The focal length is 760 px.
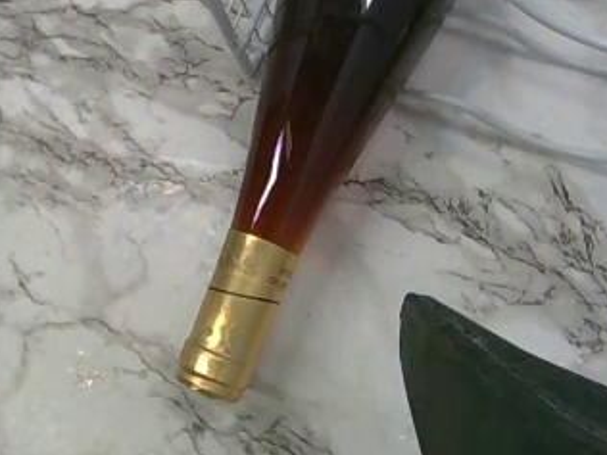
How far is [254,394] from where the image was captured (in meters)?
0.32

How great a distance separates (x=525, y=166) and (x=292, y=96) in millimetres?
109

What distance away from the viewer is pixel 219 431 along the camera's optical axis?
1.055 feet

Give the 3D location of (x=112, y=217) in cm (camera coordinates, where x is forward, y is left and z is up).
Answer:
(34.7, 9.0, 0.5)

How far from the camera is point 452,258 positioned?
32.7cm

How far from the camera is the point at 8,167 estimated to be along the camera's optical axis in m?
0.36

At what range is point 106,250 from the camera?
34.4 cm

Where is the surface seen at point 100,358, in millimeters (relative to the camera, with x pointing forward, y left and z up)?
(333, 92, -59)

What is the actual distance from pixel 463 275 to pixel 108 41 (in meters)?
0.20

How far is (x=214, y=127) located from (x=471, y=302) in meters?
0.14

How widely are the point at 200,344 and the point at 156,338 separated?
53 mm

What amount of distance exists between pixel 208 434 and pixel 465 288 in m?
0.12

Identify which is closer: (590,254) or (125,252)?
(590,254)

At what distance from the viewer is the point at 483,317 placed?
1.052 feet

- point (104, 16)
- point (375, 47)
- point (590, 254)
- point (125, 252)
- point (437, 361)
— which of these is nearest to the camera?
point (437, 361)

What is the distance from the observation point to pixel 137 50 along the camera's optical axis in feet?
1.19

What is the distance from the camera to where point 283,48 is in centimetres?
29.3

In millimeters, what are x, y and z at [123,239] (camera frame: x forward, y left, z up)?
(344, 84, -5)

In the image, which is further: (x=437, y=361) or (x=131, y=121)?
(x=131, y=121)

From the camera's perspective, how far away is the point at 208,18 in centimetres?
36.3

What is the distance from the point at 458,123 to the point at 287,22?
0.09 m

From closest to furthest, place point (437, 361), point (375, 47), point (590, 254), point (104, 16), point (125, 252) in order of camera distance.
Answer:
point (437, 361), point (375, 47), point (590, 254), point (125, 252), point (104, 16)

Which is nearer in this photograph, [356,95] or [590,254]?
[356,95]
